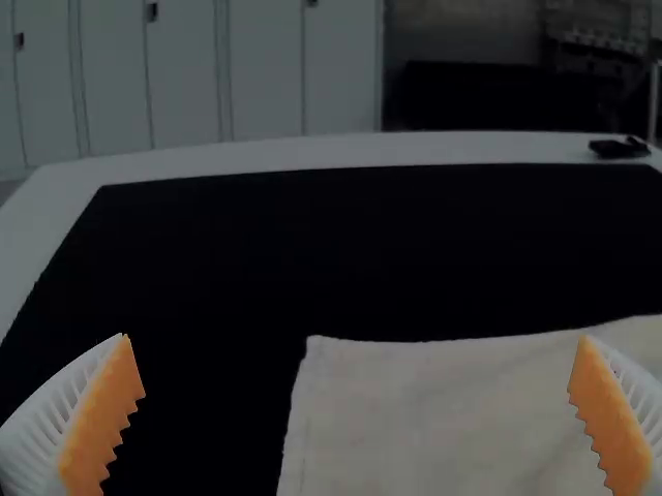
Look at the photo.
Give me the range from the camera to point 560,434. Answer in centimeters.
Around 35.4 cm.
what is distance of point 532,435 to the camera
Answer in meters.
Around 0.355 m.
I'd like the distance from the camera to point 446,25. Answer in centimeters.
Around 356.5 cm.
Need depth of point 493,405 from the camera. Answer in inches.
Around 15.2 in.
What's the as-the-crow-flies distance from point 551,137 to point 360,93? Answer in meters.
Around 2.373 m.
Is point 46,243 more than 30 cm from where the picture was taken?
Yes.
